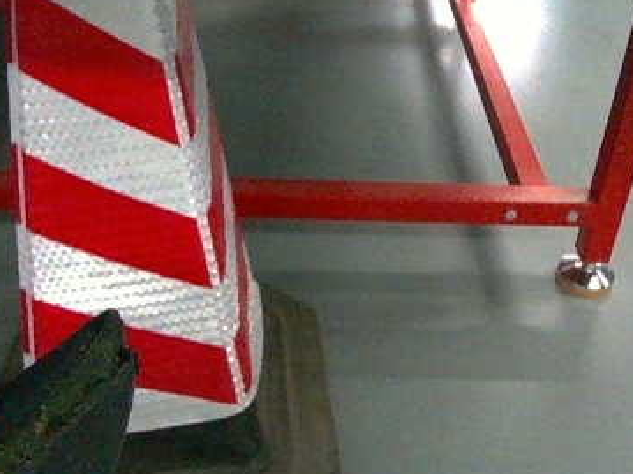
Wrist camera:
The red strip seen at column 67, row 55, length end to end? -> 0.123 metres
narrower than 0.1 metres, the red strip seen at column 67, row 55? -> Yes
